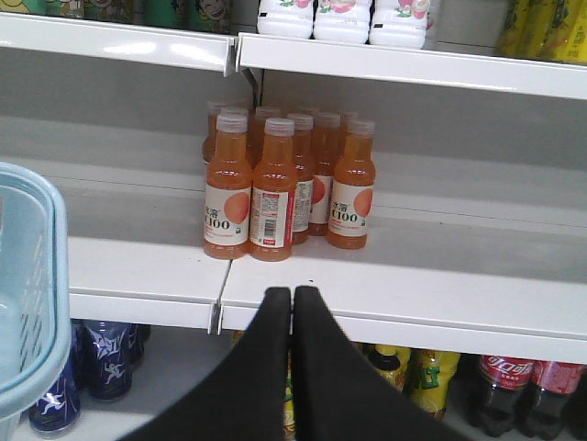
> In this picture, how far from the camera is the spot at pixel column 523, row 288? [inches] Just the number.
25.4
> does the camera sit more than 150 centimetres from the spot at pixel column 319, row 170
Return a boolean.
False
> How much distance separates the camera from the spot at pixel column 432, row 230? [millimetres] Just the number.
826
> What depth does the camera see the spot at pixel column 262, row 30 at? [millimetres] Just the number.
513
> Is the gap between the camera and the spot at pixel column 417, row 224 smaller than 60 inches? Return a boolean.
True
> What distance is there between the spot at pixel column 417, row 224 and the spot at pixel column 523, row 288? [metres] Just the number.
0.238
